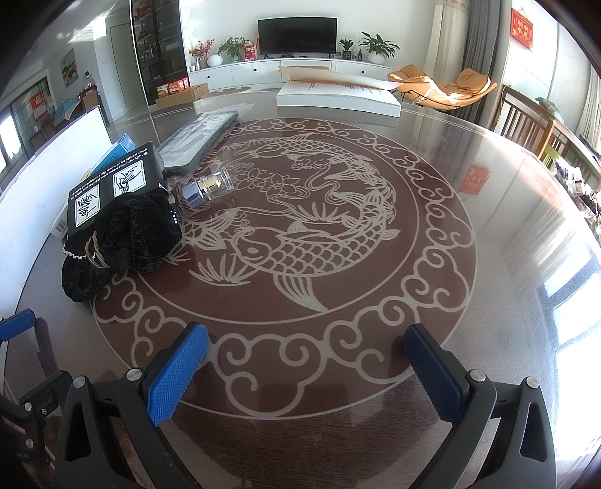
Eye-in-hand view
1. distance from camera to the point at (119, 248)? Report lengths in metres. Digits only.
0.110
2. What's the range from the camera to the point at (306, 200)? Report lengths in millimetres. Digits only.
171
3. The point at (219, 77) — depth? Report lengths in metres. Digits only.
2.028
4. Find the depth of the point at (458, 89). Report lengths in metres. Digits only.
1.237
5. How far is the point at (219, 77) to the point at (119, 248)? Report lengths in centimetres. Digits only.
304.3
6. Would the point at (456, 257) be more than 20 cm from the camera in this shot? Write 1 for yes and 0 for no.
0
